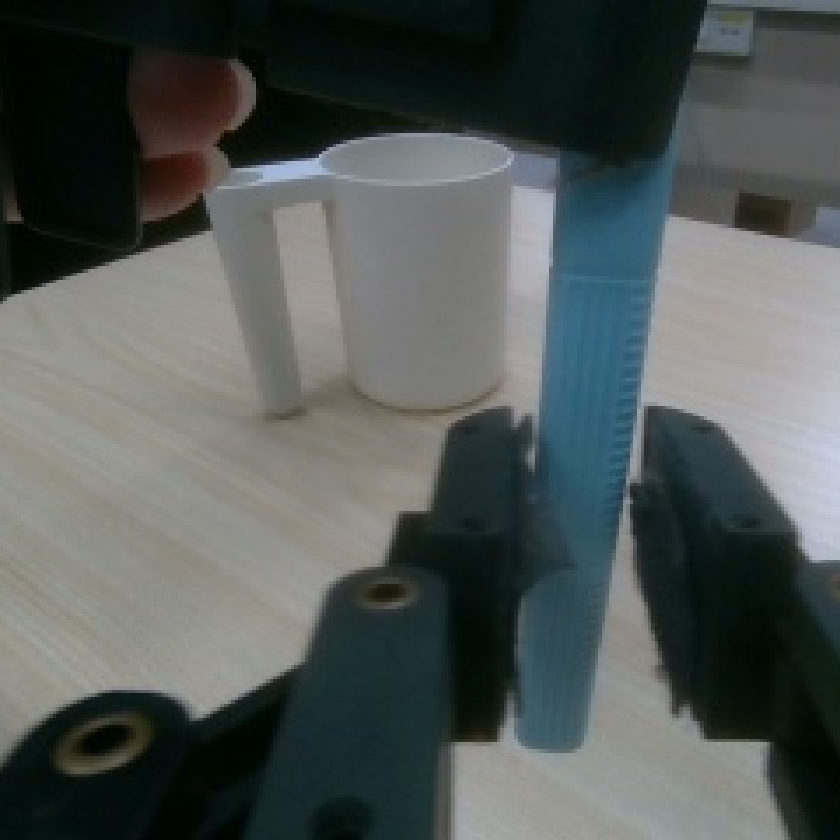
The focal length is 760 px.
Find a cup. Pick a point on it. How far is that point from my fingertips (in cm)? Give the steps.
Where the fingertips would meet: at (569, 463), depth ≈ 11.2 cm
Cup: at (411, 190), depth ≈ 26.4 cm
Forward = object depth - fingertip depth = 26.4 - 11.2 = 15.2 cm
Right of the fingertips ≈ -4.3 cm
Down from the fingertips ≈ -8.6 cm
Total distance = √(forward² + right² + down²) = √(15.2² + (-4.3)² + (-8.6)²) = 18.0 cm
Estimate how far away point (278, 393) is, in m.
0.310
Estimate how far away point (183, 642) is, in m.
0.218
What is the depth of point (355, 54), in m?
0.075
